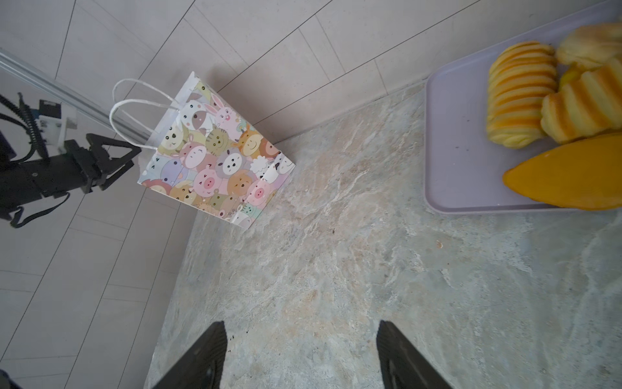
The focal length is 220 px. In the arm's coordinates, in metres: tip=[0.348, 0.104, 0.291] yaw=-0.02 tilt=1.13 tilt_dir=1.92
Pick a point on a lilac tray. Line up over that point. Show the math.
Lilac tray: at (454, 151)
Spot straight below the gripper: (423, 343)
Error right in the picture ~ 0.111 m
Error up in the picture ~ 0.242 m
Picture right, in the arm's axes = (cos(yaw), sin(yaw)) = (cos(-0.02), sin(-0.02)) = (1.000, -0.020)
Picture up, in the arm's axes = (-sin(yaw), cos(yaw)) = (0.020, 1.000)
Move = error right * picture right + error up * picture up = 0.111 * (1.000, -0.020) + 0.242 * (0.020, 1.000) = (0.116, 0.240) m
Target = tip + move = (0.348, 0.104) + (0.116, 0.240) = (0.464, 0.344) m
Length of the move = sqrt(0.116**2 + 0.240**2) = 0.267 m
Lined up already (within 0.02 m)? 0.267 >= 0.02, so no
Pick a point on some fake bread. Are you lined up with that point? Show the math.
Fake bread: at (521, 98)
Spot straight below the gripper: (423, 343)
Error right in the picture ~ 0.192 m
Error up in the picture ~ 0.255 m
Picture right, in the arm's axes = (cos(yaw), sin(yaw)) = (cos(-0.02), sin(-0.02)) = (1.000, -0.020)
Picture up, in the arm's axes = (-sin(yaw), cos(yaw)) = (0.020, 1.000)
Move = error right * picture right + error up * picture up = 0.192 * (1.000, -0.020) + 0.255 * (0.020, 1.000) = (0.197, 0.251) m
Target = tip + move = (0.348, 0.104) + (0.197, 0.251) = (0.545, 0.355) m
Length of the move = sqrt(0.197**2 + 0.251**2) = 0.319 m
Lined up (within 0.02 m)? 0.319 >= 0.02, so no
